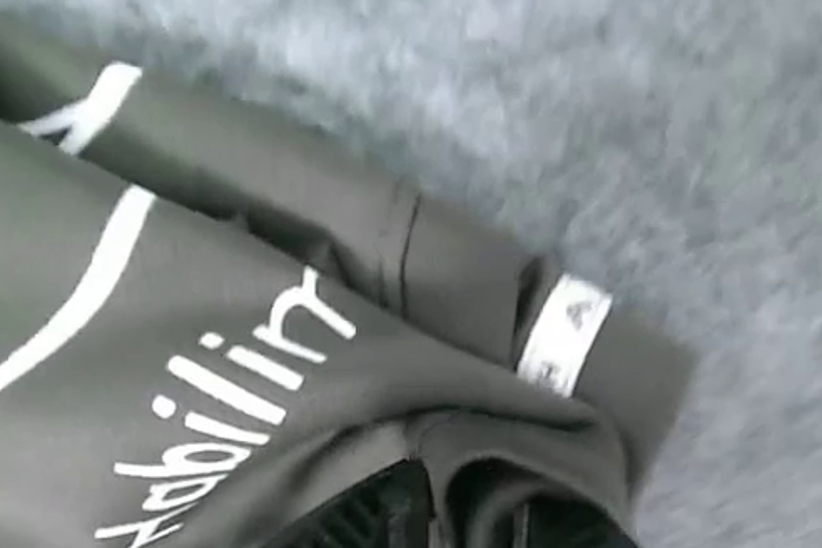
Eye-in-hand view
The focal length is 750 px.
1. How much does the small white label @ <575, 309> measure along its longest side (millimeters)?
It measures roughly 21 millimeters.
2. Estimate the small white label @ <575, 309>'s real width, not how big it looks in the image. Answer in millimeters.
Maybe 11 millimeters.
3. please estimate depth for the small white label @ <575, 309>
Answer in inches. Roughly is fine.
Its depth is about 5 inches.
